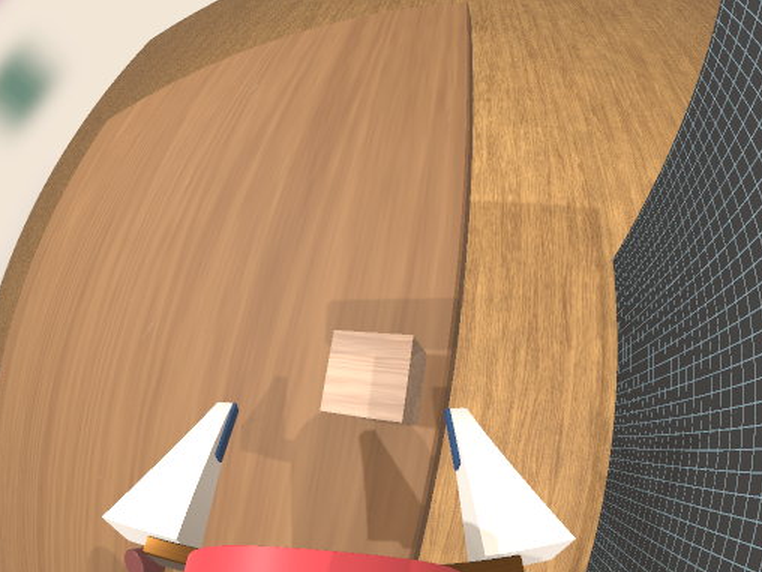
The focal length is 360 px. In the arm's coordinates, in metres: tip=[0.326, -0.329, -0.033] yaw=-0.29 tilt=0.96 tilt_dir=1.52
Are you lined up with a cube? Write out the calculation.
Cube: at (375, 377)
Spot straight below the gripper: (358, 415)
Error right in the picture ≈ 0.008 m
Error up in the picture ≈ 0.016 m
Picture right, in the arm's axes = (cos(yaw), sin(yaw)) = (cos(-0.29), sin(-0.29)) = (0.958, -0.286)
Picture up, in the arm's axes = (-sin(yaw), cos(yaw)) = (0.286, 0.958)
Move = error right · picture right + error up · picture up = 0.008 · (0.958, -0.286) + 0.016 · (0.286, 0.958) = (0.012, 0.013) m
New position = tip + move = (0.326, -0.329) + (0.012, 0.013) = (0.338, -0.316) m
Distance to move = √(0.012² + 0.013²) = 0.018 m
Lined up (within 0.02 m)? 0.018 < 0.02, so yes
